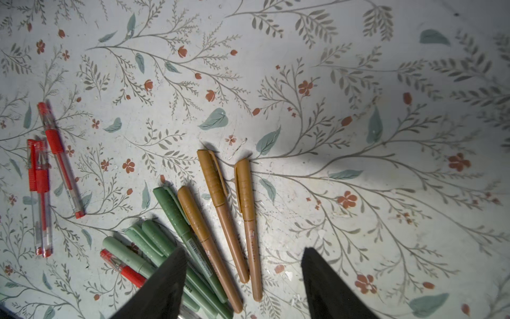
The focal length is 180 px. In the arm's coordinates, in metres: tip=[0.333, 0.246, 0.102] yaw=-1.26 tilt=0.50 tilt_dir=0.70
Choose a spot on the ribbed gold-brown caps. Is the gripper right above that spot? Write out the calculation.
Ribbed gold-brown caps: pixel (212, 177)
Where the gripper would land: (265, 208)
Offset right in the image ≈ -0.054 m
Offset up in the image ≈ 0.030 m
Image right, in the arm's axes = (cos(yaw), sin(yaw)) = (cos(-1.26), sin(-1.26)) = (0.306, -0.952)
Image up, in the arm's axes = (-sin(yaw), cos(yaw)) = (0.952, 0.306)
Move = offset right * image right + offset up * image up = -0.054 * (0.306, -0.952) + 0.030 * (0.952, 0.306) = (0.012, 0.061) m
New position = tip + move = (0.333, 0.246) + (0.012, 0.061) = (0.345, 0.307) m
Length of the move = sqrt(0.012^2 + 0.061^2) = 0.062 m
Lined up (within 0.02 m)? 0.062 >= 0.02, so no
